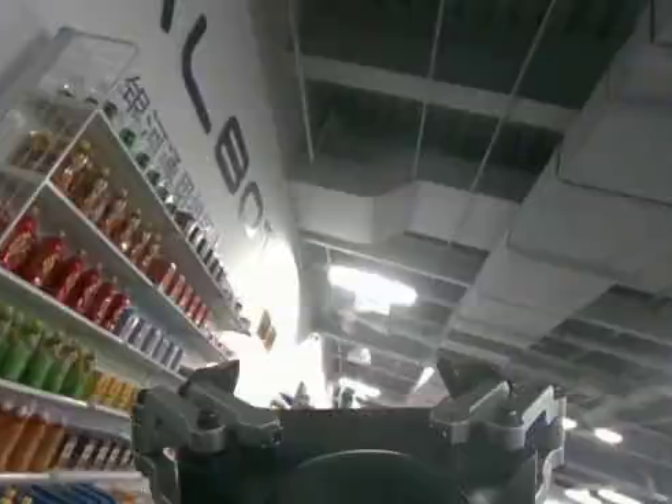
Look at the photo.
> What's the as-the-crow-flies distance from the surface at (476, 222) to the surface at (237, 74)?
285 cm.
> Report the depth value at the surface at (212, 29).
278 cm.
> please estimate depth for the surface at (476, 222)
482 cm.
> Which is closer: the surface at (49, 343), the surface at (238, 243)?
The surface at (49, 343).
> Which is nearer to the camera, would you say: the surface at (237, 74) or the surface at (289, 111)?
The surface at (237, 74).
